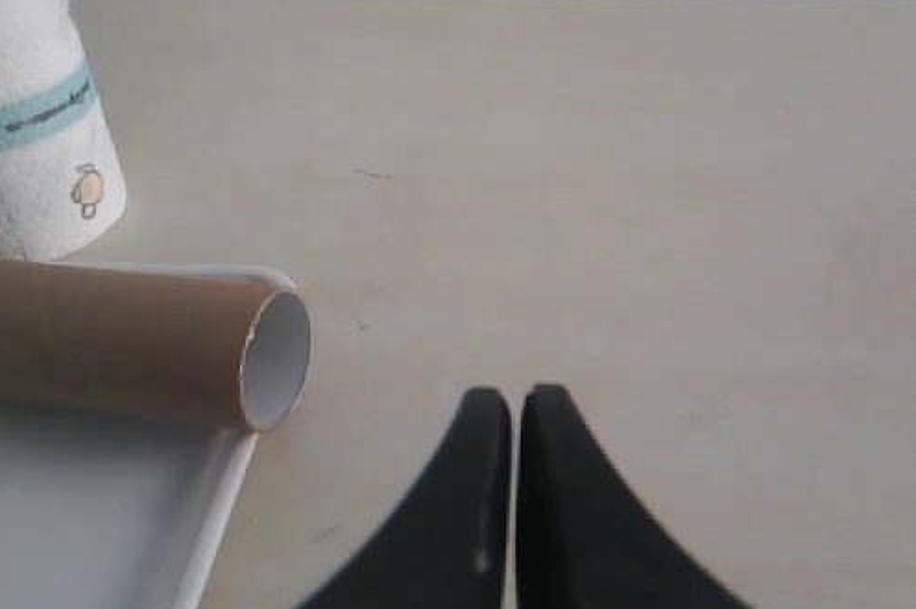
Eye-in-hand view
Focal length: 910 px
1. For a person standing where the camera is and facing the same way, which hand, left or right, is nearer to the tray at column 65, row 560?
Left.
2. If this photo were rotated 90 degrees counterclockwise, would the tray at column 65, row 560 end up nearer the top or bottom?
Bottom.
